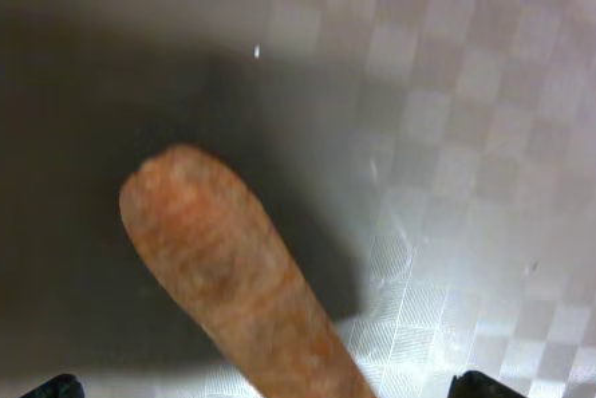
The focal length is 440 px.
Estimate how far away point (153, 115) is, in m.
0.100
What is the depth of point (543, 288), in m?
0.125
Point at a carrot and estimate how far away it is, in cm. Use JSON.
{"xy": [210, 247], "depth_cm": 8.1}
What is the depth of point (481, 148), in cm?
11.3
